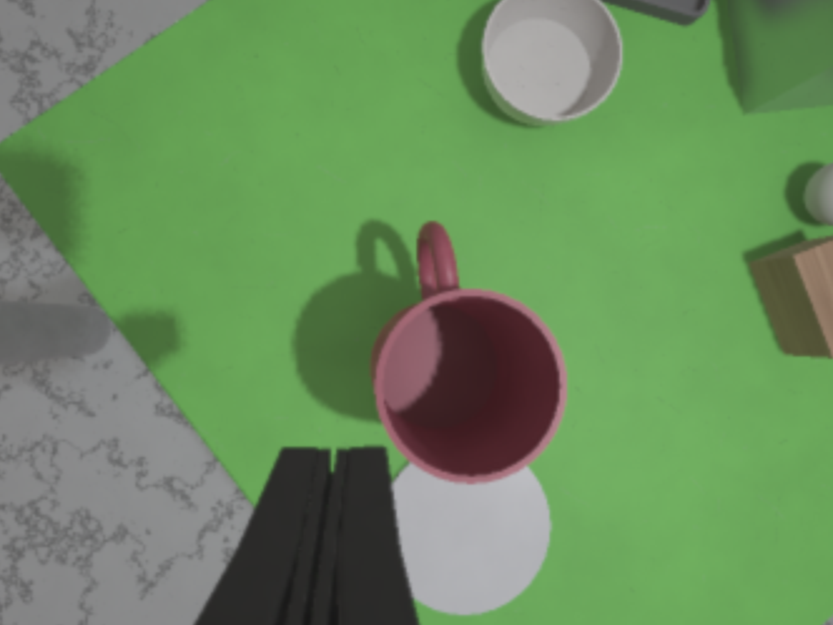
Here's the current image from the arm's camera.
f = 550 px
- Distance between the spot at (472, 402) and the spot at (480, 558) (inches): 4
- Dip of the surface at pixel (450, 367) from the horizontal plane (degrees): 0
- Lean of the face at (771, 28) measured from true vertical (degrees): 0
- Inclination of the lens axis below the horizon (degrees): 84
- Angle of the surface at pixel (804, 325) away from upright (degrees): 1
